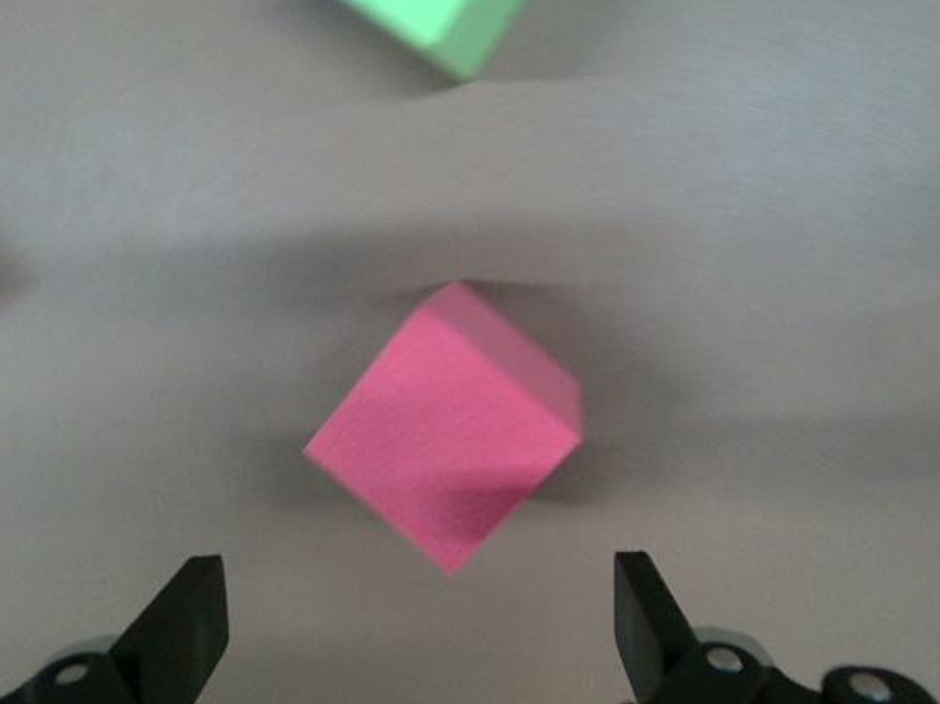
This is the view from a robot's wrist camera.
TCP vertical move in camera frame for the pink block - Up
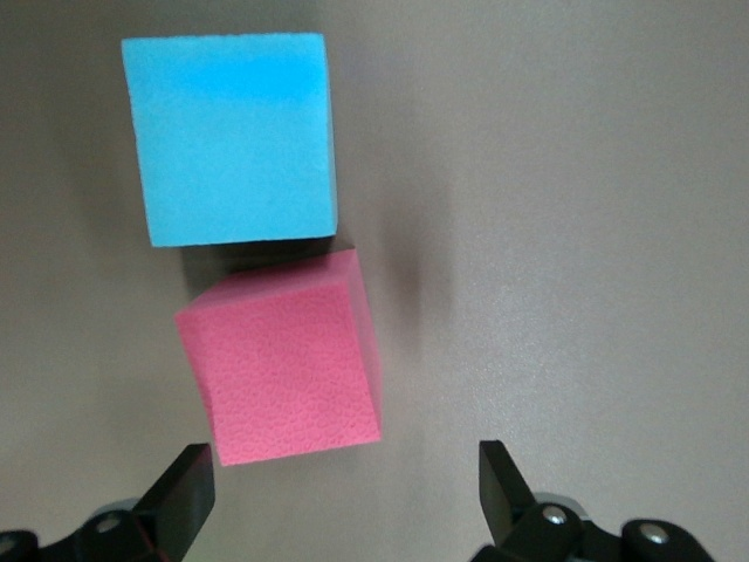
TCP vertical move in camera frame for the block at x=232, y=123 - Up
